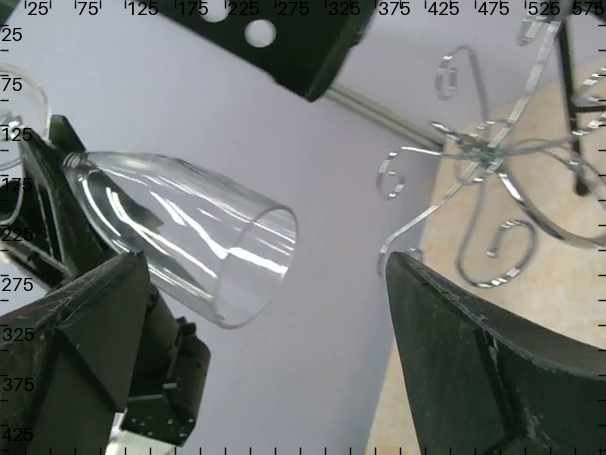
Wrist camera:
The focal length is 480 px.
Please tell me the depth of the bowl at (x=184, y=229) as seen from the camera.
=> Roughly 11 inches.
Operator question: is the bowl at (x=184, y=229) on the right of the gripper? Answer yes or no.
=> No.
